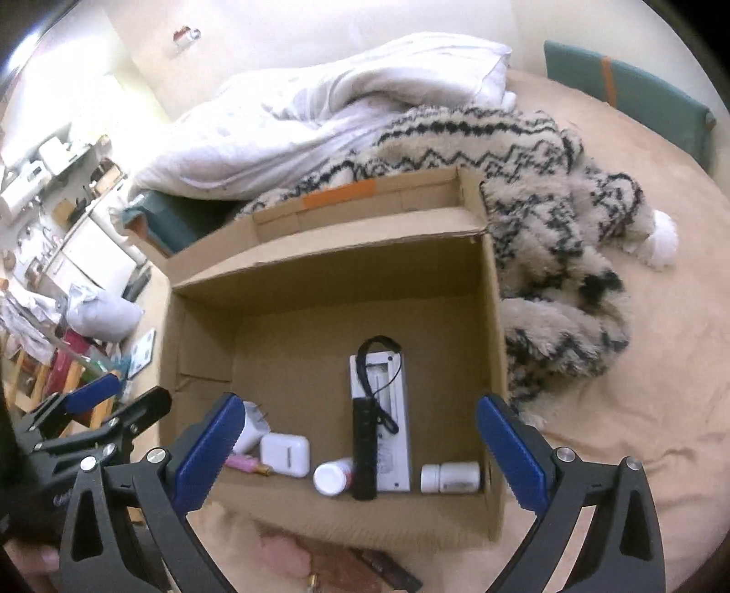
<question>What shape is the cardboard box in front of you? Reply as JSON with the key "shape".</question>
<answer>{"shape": "rectangular"}</answer>
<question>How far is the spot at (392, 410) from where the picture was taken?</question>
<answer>The camera is 8.5 inches from the spot at (392, 410).</answer>
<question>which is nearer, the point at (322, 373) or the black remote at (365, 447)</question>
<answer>The black remote at (365, 447) is nearer the lens.</answer>
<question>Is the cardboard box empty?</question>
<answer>No, it holds several items.</answer>
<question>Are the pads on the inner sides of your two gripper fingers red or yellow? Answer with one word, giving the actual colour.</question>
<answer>Blue</answer>
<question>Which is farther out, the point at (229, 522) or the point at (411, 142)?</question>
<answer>The point at (411, 142), I'd say.</answer>
